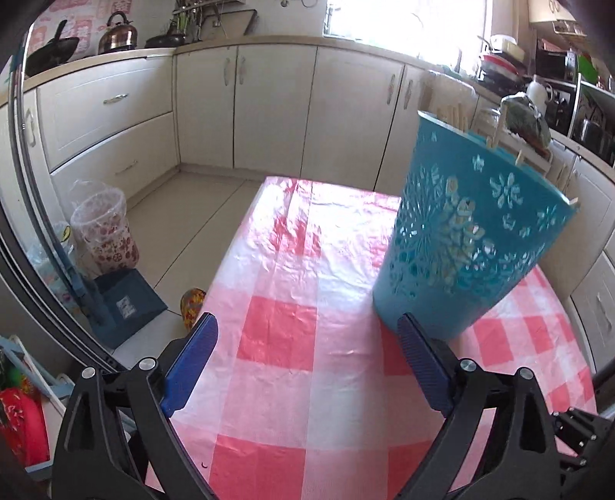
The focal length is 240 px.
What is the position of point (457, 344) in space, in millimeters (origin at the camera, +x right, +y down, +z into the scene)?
(142, 88, 176)

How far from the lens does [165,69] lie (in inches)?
30.17

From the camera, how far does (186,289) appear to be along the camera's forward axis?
0.693 metres

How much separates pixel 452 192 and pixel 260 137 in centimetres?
112.4

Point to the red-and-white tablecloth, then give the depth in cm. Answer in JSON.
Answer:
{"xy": [292, 269], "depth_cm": 21.9}

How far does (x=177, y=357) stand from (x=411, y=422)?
0.157 m

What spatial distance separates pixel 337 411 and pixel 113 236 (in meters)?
0.781

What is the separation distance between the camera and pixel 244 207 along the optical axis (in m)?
1.058

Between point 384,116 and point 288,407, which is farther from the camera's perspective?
point 384,116

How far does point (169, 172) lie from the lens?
116.6cm

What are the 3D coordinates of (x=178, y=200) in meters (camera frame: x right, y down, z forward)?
(-0.636, -0.245, 1.048)

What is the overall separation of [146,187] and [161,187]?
0.109 meters

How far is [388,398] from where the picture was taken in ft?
0.456

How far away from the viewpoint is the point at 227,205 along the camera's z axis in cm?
105.8

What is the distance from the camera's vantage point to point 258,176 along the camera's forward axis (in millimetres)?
1201

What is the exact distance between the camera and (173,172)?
3.918 ft

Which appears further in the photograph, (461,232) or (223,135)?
(223,135)

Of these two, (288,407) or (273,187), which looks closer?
(288,407)
